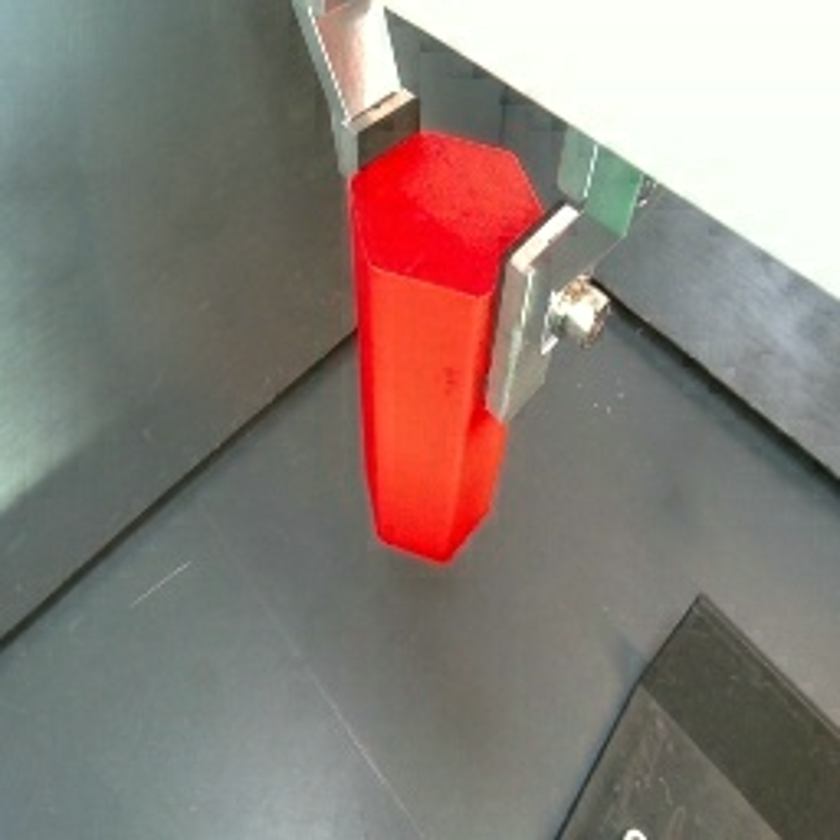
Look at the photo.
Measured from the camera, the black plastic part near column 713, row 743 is 0.215 m away.
